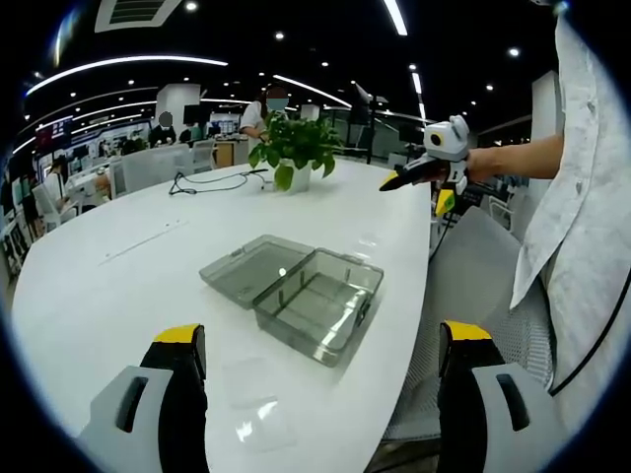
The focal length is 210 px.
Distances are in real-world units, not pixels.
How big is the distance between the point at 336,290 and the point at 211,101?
622.2cm

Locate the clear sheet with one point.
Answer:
(256, 395)

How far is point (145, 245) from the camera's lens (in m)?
0.354

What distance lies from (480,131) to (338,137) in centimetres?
579.7

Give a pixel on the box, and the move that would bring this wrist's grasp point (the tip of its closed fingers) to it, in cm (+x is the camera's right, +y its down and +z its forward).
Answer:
(316, 302), offset (-0.9, 4.0, 17.9)

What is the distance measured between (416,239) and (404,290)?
0.229 meters

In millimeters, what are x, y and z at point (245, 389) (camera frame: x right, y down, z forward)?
(-78, 161, 162)

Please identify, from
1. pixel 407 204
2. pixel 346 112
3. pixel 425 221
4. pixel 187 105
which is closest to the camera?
pixel 425 221

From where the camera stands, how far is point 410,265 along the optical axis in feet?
1.318

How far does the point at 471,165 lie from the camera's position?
0.290 metres

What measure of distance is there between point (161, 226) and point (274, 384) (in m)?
0.499

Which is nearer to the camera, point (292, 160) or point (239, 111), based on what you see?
point (292, 160)

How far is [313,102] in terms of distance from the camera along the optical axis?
4.819 metres

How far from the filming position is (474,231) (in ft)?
1.075

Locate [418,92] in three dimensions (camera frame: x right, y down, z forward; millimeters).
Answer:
(2328, -3396, 3664)

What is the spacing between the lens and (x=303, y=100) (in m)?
4.737

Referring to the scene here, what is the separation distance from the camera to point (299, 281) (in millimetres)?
310

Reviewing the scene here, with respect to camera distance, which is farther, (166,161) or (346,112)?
(346,112)

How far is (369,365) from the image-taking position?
0.205 metres
